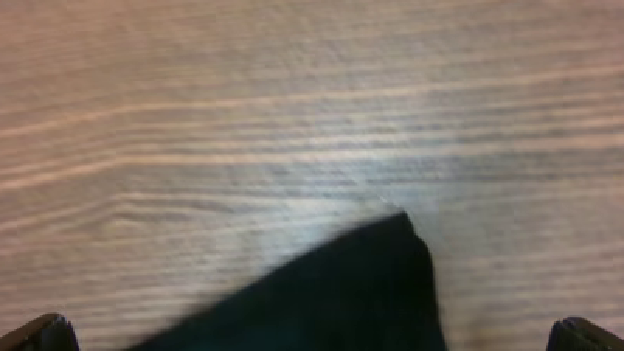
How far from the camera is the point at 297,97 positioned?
0.604 feet

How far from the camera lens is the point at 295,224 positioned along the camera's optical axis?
17.7 cm

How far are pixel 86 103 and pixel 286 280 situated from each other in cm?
10.3

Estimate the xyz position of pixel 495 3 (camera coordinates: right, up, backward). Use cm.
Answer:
(6.7, 6.2, -18.1)

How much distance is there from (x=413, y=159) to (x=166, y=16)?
0.362ft

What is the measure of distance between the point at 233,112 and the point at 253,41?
2.9 centimetres

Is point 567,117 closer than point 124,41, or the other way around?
point 567,117

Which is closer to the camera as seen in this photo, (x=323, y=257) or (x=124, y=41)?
(x=323, y=257)

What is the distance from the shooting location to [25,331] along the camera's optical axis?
0.082 metres

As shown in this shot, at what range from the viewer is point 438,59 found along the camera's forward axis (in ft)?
0.590

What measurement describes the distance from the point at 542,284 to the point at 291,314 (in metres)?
0.083

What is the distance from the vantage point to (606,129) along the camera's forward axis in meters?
0.169

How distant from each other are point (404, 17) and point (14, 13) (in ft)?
0.520

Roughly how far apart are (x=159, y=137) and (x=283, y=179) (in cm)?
5.0

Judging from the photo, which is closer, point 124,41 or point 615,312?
point 615,312

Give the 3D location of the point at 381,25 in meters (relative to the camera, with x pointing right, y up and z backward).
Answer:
(0.026, 0.055, -0.185)

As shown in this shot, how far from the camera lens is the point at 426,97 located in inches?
7.02

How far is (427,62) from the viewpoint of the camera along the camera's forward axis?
0.180m

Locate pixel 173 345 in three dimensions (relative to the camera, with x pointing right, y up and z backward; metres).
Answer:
(-0.048, -0.058, -0.175)

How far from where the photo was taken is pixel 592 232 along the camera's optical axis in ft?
0.541

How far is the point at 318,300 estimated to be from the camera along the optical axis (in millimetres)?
171
